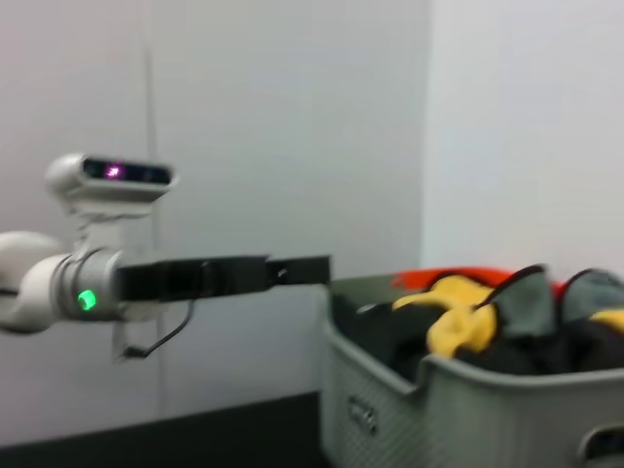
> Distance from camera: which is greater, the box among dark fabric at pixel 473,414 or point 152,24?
point 152,24
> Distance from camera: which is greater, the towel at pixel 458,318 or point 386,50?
point 386,50
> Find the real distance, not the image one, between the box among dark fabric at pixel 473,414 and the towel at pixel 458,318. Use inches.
6.1
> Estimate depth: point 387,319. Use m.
0.597
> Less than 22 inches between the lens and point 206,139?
no
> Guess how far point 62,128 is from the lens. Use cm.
68.3
